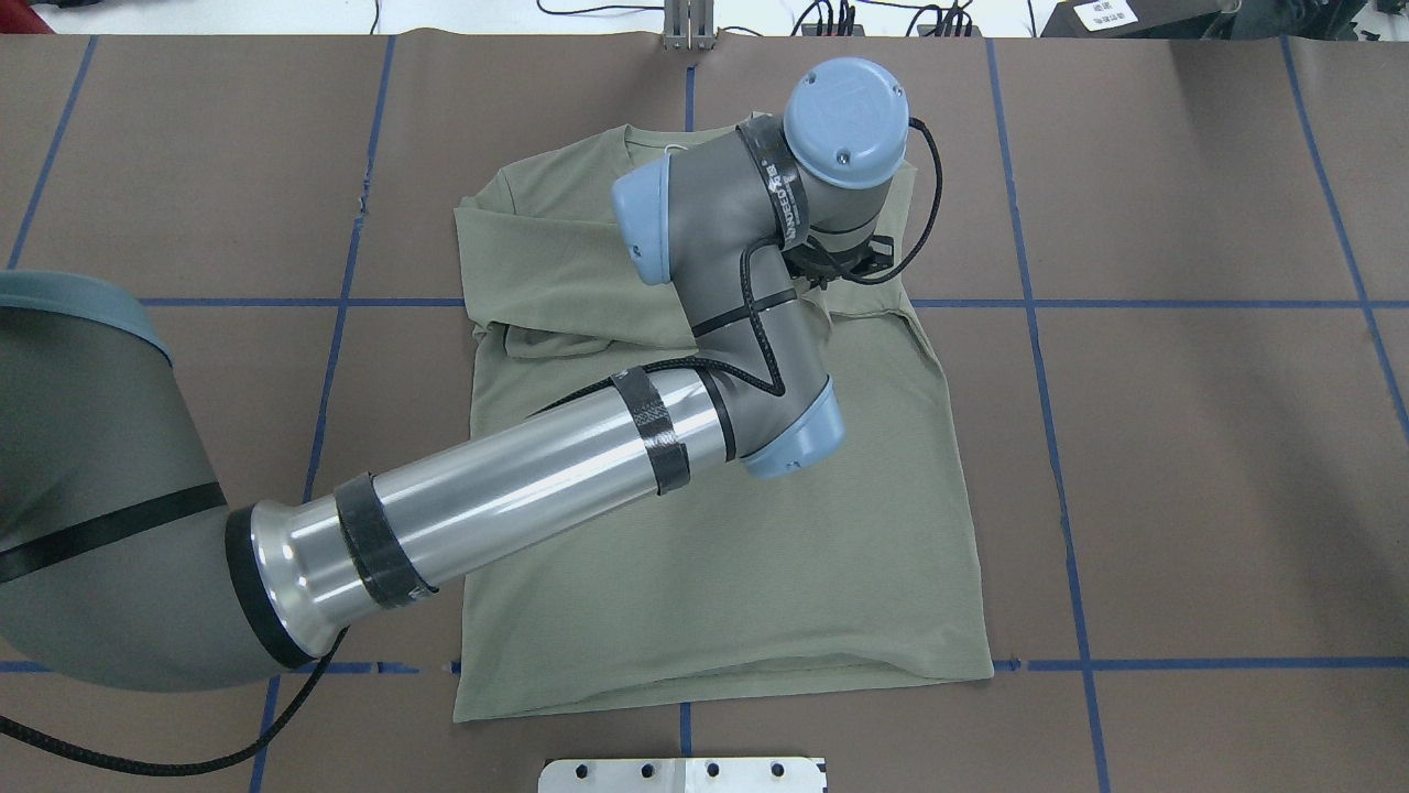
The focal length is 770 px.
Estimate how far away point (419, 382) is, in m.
0.86
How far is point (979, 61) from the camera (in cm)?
103.2
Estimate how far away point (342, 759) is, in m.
0.73
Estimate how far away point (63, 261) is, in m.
0.90
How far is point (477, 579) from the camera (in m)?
0.78
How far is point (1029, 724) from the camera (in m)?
0.74
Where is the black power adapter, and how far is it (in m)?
(1069, 18), 1.117 m
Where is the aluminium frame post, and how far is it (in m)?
(688, 23), 0.990 m
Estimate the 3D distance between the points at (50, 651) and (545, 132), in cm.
77.2
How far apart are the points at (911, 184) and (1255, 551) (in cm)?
55.1
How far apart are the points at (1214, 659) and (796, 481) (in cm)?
44.6
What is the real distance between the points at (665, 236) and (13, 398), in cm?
33.8
